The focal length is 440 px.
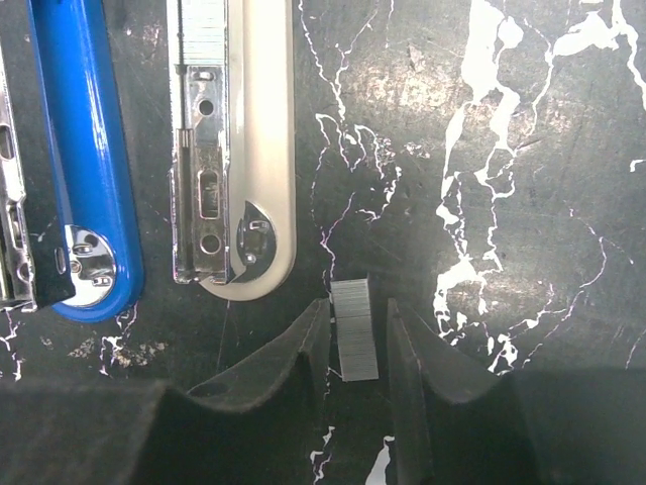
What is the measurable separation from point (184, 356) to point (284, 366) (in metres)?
0.090

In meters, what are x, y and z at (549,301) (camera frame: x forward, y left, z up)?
(0.143, -0.078, -0.020)

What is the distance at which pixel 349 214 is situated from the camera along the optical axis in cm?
14.8

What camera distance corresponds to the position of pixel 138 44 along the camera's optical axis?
14.8 centimetres

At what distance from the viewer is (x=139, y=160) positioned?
155mm

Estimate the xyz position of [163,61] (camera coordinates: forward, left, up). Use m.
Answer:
(0.148, 0.052, 0.059)

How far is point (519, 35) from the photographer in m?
0.130

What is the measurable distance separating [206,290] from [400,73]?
0.100m

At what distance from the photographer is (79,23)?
142mm

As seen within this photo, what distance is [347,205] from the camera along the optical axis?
0.484ft

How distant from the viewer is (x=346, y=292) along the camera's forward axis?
150mm

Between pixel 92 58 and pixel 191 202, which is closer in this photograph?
pixel 191 202

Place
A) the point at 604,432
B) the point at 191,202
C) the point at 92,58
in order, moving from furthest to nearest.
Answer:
the point at 92,58 → the point at 191,202 → the point at 604,432

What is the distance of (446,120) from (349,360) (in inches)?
3.47

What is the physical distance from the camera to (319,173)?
0.147 meters

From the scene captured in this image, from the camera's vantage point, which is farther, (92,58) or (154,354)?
(154,354)

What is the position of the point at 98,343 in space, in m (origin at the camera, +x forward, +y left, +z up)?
(0.170, 0.083, -0.037)

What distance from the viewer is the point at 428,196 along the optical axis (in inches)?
5.64

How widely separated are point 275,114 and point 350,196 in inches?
1.39

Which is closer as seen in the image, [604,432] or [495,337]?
[604,432]

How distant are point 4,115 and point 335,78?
0.309 ft

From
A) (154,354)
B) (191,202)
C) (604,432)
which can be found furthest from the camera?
(154,354)
